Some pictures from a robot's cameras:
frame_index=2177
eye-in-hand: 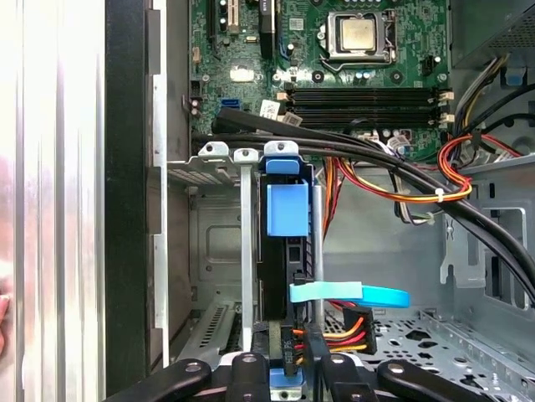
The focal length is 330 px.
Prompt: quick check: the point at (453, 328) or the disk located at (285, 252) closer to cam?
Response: the disk located at (285, 252)

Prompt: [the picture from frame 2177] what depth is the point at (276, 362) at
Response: 162 mm

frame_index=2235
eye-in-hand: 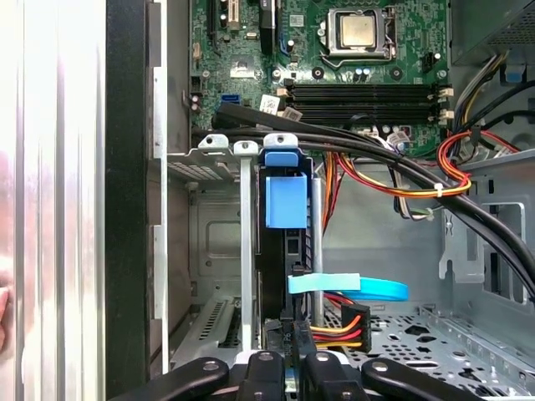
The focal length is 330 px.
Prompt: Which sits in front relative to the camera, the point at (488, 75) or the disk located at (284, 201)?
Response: the disk located at (284, 201)

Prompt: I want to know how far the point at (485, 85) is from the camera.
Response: 307 mm

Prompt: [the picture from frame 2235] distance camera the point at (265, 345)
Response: 165 mm

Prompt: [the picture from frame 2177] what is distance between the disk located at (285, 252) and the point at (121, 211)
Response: 81 mm

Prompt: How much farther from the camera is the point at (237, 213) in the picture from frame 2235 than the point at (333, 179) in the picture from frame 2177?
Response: 72 mm

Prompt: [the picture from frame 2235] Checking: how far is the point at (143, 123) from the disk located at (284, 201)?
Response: 76 mm

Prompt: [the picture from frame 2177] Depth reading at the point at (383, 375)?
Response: 99 mm

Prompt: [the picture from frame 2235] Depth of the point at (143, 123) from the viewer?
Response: 151 mm

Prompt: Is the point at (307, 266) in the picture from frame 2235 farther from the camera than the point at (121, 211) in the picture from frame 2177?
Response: yep

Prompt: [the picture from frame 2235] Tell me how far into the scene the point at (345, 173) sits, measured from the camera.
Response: 326 mm

